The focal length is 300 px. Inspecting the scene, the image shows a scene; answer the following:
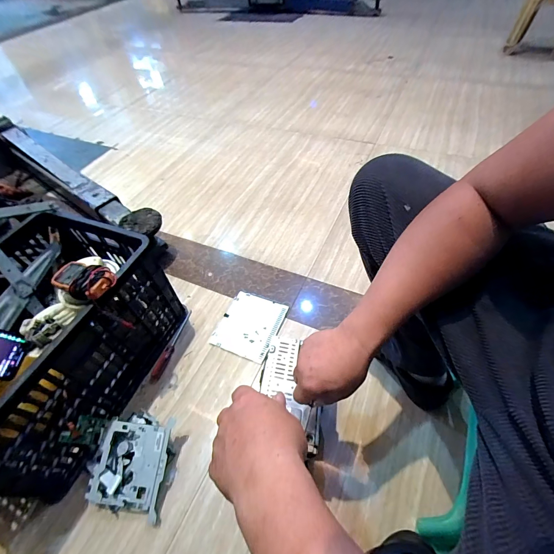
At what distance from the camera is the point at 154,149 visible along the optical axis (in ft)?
4.896

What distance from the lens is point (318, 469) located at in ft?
1.936

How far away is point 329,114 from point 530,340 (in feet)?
5.172

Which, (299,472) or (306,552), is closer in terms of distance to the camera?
(306,552)

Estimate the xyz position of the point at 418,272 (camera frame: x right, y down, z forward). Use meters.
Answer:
(0.163, -0.005, 0.343)

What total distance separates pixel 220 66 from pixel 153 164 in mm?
1236

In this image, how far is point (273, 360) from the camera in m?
0.532

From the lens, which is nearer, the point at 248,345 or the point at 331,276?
the point at 248,345

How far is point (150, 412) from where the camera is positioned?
27.48 inches

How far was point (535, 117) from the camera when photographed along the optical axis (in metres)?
1.417

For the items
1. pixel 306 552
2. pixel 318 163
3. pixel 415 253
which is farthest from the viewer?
pixel 318 163

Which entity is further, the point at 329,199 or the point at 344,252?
the point at 329,199

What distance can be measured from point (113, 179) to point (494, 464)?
1.479 meters

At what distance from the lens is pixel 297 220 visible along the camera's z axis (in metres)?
1.056

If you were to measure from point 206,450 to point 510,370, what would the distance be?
22.58 inches

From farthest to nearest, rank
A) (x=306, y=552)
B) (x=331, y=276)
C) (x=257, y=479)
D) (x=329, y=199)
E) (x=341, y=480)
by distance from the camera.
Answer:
(x=329, y=199) > (x=331, y=276) > (x=341, y=480) > (x=257, y=479) > (x=306, y=552)

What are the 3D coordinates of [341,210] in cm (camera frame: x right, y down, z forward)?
(23.3, -24.2, 108.2)

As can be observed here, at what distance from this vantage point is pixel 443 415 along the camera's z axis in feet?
2.063

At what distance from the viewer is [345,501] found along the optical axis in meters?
0.558

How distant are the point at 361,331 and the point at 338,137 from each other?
1.284 meters

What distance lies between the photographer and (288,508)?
185mm

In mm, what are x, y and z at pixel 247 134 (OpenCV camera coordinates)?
(-147, -709, 1486)

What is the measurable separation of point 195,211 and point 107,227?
0.495 m
